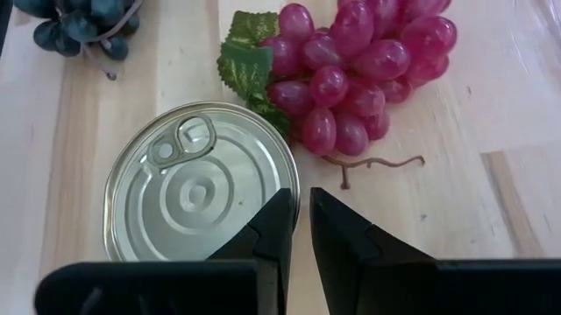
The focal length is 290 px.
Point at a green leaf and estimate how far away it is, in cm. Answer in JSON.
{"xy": [254, 27], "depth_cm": 14.2}
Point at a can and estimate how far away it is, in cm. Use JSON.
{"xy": [205, 164], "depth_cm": 12.5}
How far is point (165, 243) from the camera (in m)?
0.12
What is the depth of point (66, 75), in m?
0.21
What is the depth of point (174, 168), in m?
0.13
